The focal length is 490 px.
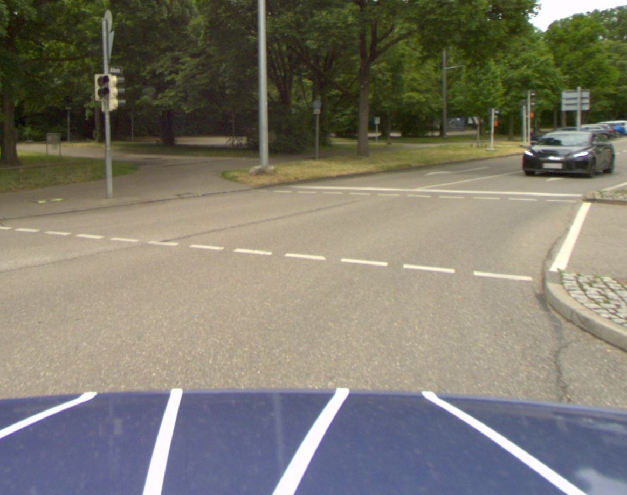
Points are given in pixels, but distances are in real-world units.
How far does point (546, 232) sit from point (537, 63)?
4142 centimetres

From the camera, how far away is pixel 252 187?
612 inches

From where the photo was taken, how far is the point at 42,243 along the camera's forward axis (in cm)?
736

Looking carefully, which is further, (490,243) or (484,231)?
(484,231)

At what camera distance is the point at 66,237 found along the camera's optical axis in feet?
25.9

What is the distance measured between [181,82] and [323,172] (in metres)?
9.93

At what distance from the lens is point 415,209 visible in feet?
41.2

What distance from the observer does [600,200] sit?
531 inches

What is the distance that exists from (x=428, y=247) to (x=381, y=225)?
2.01 m

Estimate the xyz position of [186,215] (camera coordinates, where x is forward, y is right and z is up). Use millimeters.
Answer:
(10310, -2726, 608)

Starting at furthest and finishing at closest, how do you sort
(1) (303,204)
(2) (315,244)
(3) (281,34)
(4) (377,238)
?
(3) (281,34), (1) (303,204), (4) (377,238), (2) (315,244)

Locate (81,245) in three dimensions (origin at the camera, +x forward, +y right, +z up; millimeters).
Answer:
(7275, -3641, -69)

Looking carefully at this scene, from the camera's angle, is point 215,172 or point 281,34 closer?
point 281,34

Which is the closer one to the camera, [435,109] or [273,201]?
[273,201]

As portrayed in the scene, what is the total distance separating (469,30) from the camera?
16929 mm

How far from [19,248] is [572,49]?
224ft

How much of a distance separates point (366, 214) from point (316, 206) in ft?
6.00

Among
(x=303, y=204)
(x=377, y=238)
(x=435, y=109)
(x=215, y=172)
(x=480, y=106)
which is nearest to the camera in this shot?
(x=377, y=238)

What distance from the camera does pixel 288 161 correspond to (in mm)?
26605

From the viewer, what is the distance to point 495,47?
21125 millimetres

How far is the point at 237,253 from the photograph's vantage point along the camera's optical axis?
774 centimetres

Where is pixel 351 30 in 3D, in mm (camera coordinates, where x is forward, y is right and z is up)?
(18573, 1436, 8159)

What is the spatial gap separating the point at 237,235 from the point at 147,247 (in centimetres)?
229
